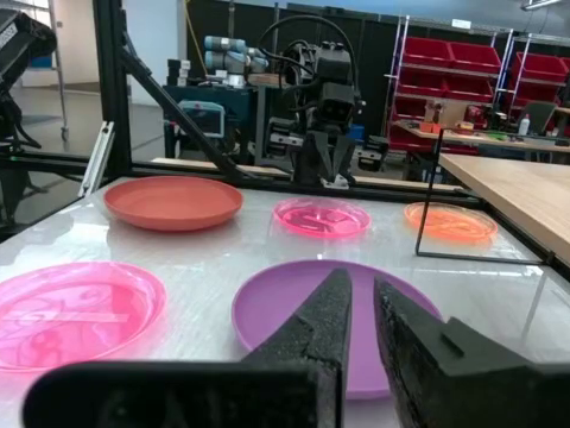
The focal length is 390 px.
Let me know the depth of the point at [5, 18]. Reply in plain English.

The point at [5, 18] is at a depth of 29.6 in.

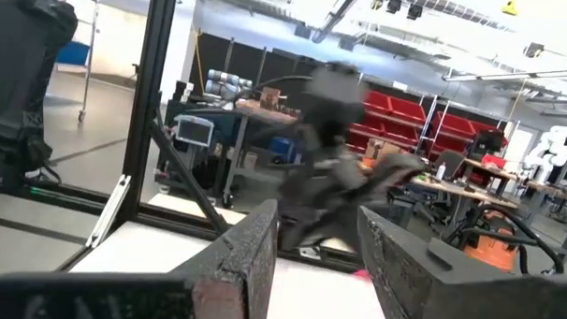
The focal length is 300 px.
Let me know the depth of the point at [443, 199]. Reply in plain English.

The point at [443, 199] is at a depth of 139.1 in.

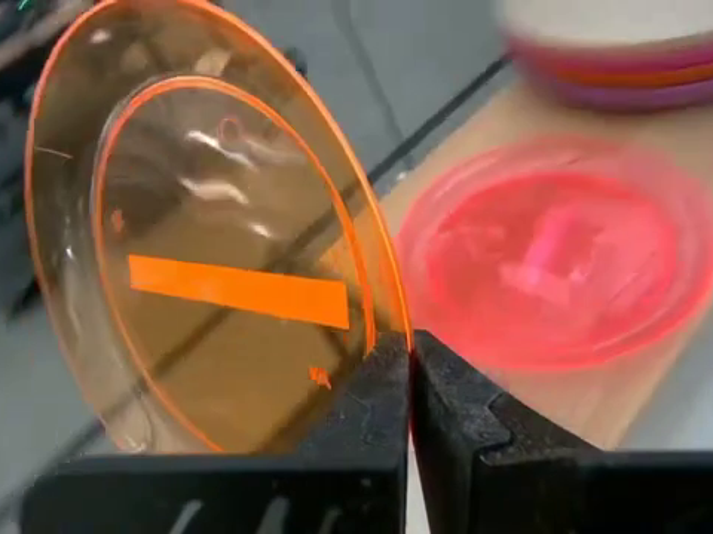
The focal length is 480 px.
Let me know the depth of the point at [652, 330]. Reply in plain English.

The point at [652, 330] is at a depth of 8.7 in.

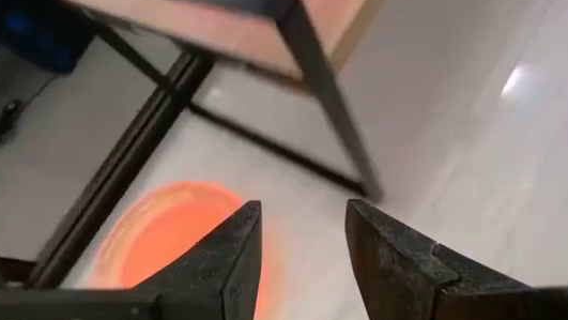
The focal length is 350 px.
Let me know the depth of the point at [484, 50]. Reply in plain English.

The point at [484, 50] is at a depth of 10.5 in.

